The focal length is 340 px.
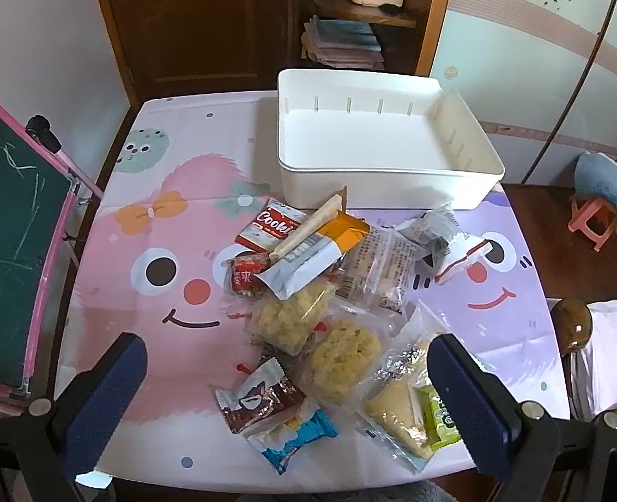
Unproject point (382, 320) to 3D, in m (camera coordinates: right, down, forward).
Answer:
(0.085, 0.079, 0.372)

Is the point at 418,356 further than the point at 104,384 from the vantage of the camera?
Yes

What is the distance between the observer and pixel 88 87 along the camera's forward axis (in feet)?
3.467

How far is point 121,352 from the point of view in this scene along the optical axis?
0.086 m

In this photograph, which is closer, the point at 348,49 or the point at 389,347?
the point at 389,347

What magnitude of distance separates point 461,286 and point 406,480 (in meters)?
0.246

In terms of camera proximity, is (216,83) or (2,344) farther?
(216,83)

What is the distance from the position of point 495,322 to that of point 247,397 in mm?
313

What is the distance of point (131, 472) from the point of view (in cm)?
26.2

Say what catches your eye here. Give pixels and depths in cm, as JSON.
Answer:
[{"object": "empty white bin", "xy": [386, 144], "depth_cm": 53.0}, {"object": "red packet", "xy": [272, 220], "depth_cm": 42.1}, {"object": "desk", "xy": [155, 209], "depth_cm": 43.8}]

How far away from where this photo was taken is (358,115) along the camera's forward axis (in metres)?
0.567

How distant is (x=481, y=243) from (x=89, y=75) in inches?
59.26

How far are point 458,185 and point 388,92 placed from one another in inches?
9.36

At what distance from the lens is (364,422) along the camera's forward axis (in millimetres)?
314

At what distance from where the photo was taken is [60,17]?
0.744 metres

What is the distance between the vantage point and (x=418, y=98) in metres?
0.545

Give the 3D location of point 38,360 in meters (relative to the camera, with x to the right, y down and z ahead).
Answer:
(-0.862, 0.366, 0.780)

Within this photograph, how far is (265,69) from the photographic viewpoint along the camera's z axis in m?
1.431
